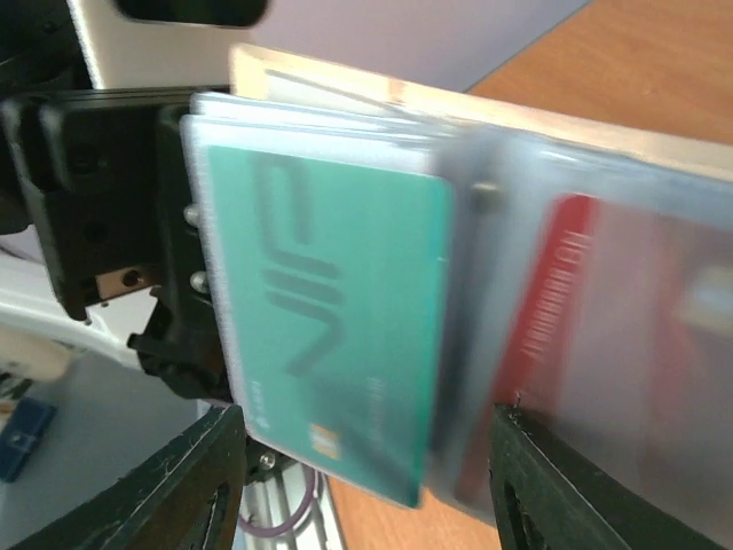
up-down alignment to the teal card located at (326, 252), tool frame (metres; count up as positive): 0.037
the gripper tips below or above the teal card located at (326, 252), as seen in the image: below
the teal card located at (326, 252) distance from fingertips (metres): 0.039
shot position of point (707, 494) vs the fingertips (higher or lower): lower
